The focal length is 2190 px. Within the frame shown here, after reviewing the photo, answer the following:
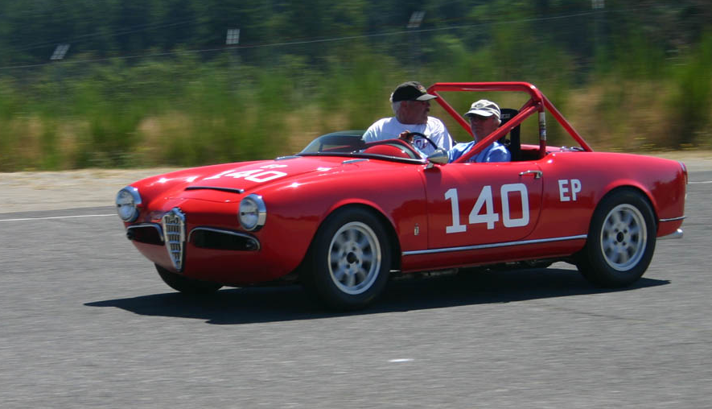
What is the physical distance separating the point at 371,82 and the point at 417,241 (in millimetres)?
25405

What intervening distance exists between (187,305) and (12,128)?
77.2ft

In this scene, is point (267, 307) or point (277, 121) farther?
point (277, 121)

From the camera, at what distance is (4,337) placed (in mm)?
11902

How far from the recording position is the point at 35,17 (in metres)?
48.1

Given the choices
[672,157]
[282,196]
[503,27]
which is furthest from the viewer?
[503,27]

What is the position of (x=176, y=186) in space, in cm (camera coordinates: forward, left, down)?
(1403, 115, -12)

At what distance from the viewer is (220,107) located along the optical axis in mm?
36352

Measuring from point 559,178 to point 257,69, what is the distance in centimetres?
2624

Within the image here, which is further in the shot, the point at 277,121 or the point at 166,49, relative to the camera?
the point at 166,49

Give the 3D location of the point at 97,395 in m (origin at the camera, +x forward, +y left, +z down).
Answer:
(9.36, 1.10, 0.82)

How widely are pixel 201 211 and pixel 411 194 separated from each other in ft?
4.36

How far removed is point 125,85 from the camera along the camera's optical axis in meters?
40.0

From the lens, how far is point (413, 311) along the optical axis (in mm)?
13170

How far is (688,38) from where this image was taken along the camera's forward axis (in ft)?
155

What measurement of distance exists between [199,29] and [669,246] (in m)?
31.3

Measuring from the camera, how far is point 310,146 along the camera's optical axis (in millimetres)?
15048

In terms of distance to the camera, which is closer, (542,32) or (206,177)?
(206,177)

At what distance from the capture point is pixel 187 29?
4895 centimetres

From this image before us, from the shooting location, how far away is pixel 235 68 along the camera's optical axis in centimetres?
4073

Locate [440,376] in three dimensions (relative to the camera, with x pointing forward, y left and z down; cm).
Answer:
(992, -38, 78)

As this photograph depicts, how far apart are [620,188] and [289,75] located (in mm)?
26166

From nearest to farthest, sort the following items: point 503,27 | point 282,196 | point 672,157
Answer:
point 282,196 → point 672,157 → point 503,27
